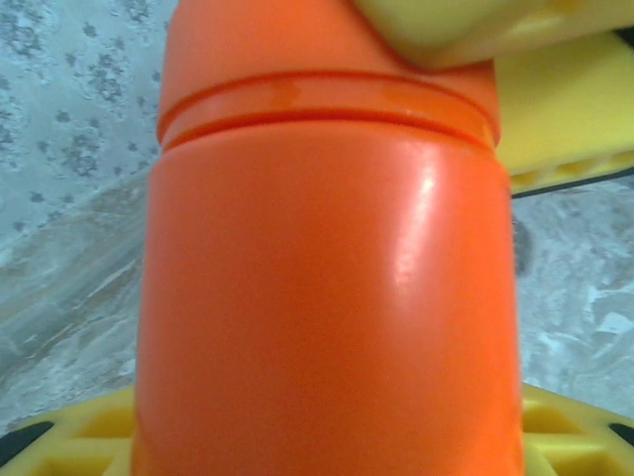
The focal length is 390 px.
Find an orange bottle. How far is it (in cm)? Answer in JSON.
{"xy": [327, 327], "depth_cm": 4.5}
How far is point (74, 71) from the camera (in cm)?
37.4
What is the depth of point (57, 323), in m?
0.31
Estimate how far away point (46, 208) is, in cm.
40.5
